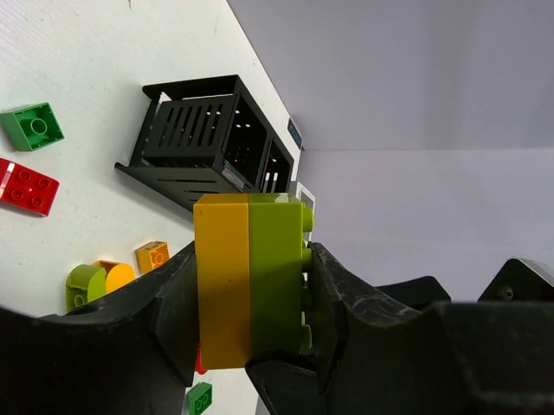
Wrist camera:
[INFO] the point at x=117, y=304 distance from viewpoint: 79 millimeters
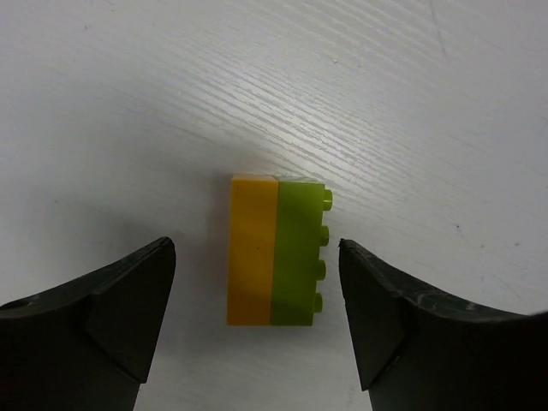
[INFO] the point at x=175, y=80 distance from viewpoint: 157 millimeters
